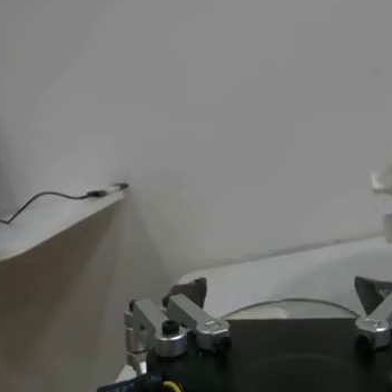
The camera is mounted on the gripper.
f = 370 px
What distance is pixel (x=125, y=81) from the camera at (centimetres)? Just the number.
76.4
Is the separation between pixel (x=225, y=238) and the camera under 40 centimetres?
No
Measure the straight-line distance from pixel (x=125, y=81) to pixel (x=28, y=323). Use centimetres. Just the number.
62.6
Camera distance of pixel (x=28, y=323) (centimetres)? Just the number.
96.8
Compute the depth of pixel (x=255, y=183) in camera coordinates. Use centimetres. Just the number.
75.1
